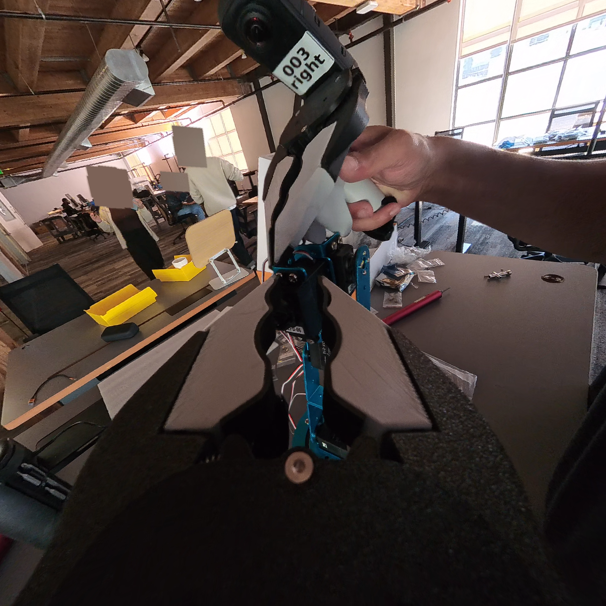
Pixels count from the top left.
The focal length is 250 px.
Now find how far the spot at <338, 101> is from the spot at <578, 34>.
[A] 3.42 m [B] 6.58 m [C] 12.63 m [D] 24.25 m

B

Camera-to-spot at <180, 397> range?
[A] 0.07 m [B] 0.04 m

A

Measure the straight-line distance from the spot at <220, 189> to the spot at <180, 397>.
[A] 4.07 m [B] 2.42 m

B

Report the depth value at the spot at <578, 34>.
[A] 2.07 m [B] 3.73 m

B

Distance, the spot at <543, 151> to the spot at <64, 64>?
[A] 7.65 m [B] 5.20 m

A

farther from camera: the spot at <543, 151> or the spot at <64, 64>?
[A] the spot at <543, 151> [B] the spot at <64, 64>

B

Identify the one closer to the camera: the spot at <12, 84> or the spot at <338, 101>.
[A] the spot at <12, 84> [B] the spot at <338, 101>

B

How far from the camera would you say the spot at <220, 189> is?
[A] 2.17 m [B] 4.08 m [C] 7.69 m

A

